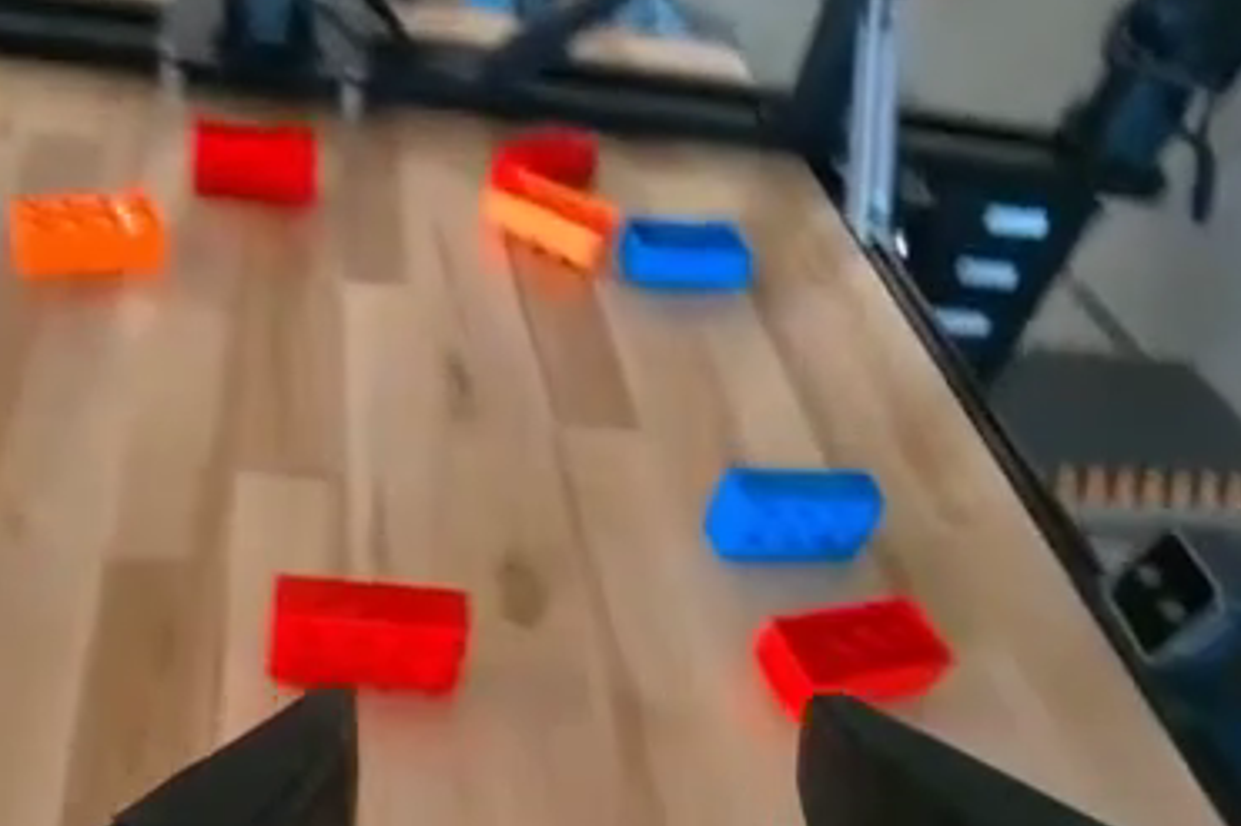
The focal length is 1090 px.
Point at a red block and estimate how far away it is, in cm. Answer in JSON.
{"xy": [362, 633], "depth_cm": 34.4}
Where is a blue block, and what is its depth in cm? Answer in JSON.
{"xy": [794, 516], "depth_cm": 42.8}
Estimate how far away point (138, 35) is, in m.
0.634
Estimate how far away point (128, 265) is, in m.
0.497
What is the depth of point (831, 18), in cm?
67.7
